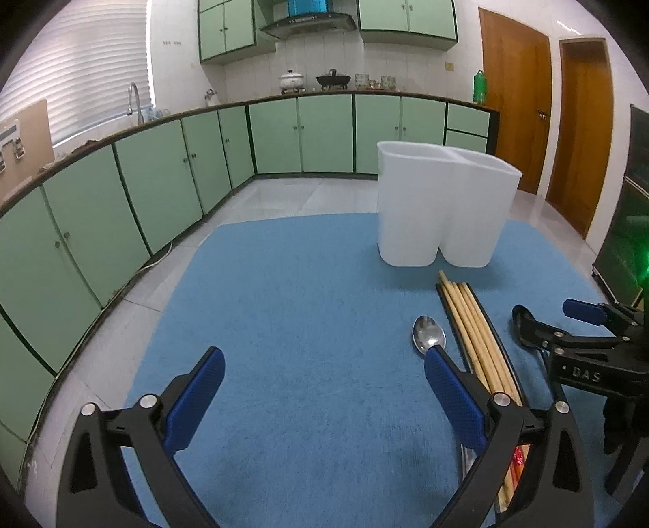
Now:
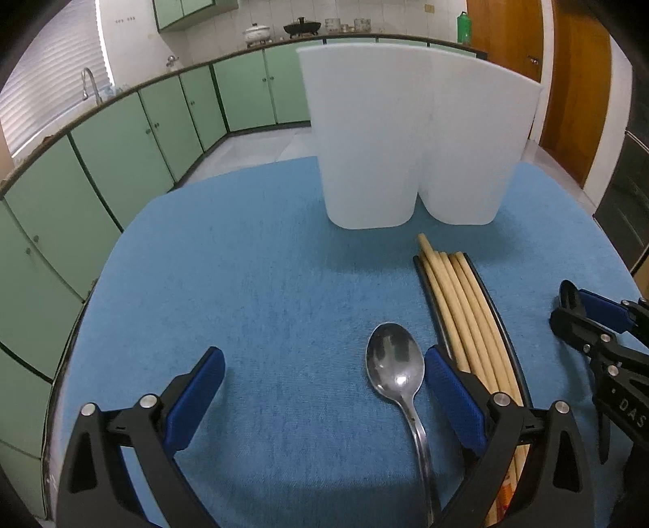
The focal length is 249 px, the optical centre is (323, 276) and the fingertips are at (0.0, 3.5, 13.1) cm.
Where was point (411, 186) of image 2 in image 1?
[435, 239]
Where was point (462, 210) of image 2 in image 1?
[467, 257]
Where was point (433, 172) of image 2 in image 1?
[450, 231]
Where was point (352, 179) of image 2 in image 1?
[401, 232]
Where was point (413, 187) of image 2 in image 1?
[436, 241]
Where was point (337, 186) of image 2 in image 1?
[391, 235]
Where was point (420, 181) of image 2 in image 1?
[440, 237]
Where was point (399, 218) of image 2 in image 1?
[427, 261]
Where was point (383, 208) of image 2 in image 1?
[418, 253]
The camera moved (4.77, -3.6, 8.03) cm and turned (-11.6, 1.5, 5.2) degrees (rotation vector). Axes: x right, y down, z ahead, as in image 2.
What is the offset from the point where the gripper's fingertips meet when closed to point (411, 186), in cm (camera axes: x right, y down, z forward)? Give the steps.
Match in image 1: (435, 239)
Lens distortion: too large to triangulate
Depth by eye ≈ 14.7 cm
Right of the camera ≈ 5.7 cm
Down from the camera ≈ -5.8 cm
Offset = (right, down, depth) - fingertips = (5.7, -5.8, 14.7) - (0.0, 3.5, 13.1) = (5.7, -9.3, 1.6) cm
If I closed now, would that point be between the fingertips? no
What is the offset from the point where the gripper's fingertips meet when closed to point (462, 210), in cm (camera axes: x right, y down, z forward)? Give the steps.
Match in image 1: (467, 257)
Lens distortion: too large to triangulate
Depth by eye ≈ 15.6 cm
Right of the camera ≈ 10.1 cm
Down from the camera ≈ -4.8 cm
Offset = (right, down, depth) - fingertips = (10.1, -4.8, 15.6) - (0.0, 3.5, 13.1) = (10.1, -8.3, 2.5) cm
If I closed now, would that point be between the fingertips? no
